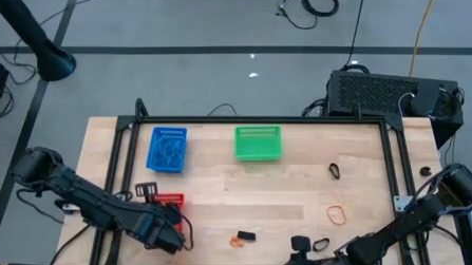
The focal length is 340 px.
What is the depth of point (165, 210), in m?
0.871
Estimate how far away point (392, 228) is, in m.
0.699
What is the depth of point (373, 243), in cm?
72.4
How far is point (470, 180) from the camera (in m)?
0.654
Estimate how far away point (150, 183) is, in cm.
88.7
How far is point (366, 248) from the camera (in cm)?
73.1
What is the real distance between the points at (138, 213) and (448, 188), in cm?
64.6
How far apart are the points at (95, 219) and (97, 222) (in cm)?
1.4
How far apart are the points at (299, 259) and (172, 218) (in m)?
0.343
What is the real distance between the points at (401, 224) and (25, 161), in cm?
77.4
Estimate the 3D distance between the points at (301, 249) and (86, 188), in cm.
51.7
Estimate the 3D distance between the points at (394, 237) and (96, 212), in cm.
73.1
